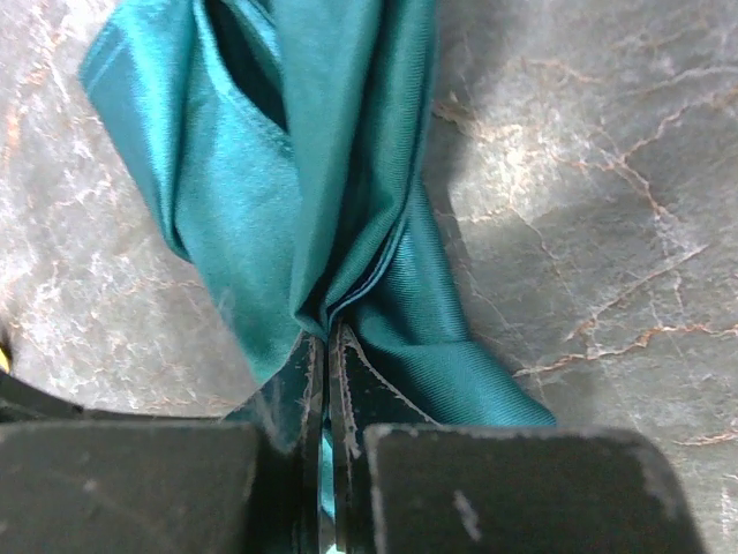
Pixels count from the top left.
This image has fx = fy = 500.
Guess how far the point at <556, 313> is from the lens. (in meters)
0.126 meters
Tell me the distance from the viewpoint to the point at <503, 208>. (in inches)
4.9 inches
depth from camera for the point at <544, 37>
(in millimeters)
110 millimeters
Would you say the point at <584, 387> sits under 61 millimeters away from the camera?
No
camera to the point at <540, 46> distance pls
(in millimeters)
111 millimeters
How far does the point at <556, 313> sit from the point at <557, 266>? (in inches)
0.5 inches
